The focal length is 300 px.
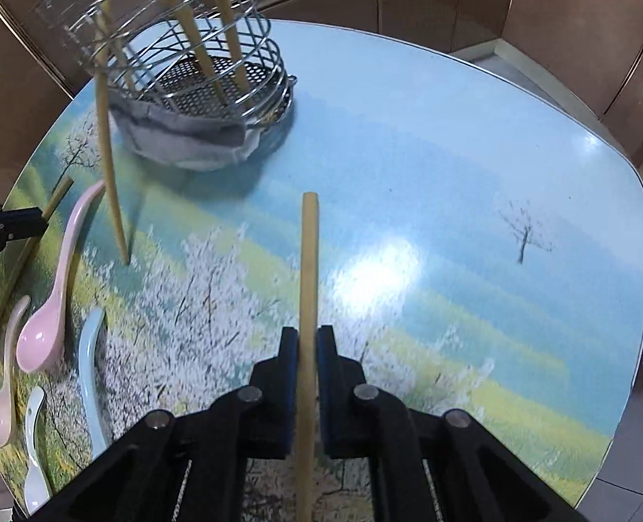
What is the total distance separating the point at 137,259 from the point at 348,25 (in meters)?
0.574

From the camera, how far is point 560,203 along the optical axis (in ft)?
0.446

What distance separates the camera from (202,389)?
0.430ft

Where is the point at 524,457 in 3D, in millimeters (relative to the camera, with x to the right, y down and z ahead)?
(103, 98, 100)

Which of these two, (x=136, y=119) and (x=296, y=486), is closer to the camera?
(x=296, y=486)

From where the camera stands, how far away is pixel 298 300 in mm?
141

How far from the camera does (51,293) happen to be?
160 mm

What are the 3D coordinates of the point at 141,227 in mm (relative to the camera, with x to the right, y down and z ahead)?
(-113, -21, 164)

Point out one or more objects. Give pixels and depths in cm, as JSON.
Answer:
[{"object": "grey cloth", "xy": [184, 141], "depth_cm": 13.7}]

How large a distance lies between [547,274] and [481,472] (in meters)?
0.122

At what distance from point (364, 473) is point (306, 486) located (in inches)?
1.07

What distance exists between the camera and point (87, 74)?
26.8cm

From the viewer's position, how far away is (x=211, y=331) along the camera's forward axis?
139 millimetres

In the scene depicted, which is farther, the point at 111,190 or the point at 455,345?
the point at 111,190

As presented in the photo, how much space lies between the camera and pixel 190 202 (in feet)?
0.539

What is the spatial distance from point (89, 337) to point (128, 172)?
0.394 feet

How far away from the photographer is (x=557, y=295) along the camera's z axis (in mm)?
122

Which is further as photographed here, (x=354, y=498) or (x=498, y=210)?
(x=498, y=210)
